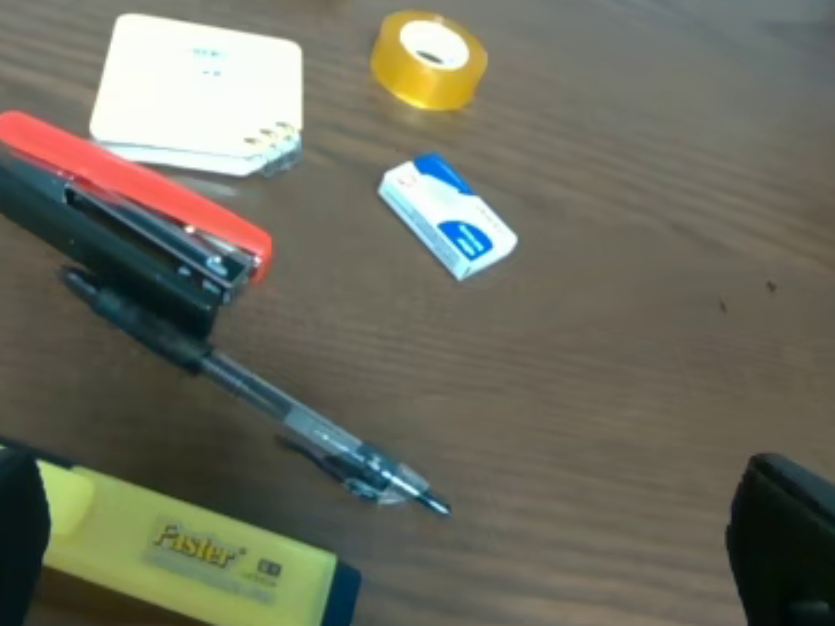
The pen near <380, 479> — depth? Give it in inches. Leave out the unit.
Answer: 8.9
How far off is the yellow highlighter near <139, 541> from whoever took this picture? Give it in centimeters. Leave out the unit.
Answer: 18.9
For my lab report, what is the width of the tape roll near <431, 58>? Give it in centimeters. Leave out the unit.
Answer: 5.3
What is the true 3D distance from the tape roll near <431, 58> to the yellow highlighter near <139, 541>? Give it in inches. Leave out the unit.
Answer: 9.8
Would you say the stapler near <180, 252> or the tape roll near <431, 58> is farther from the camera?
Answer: tape roll
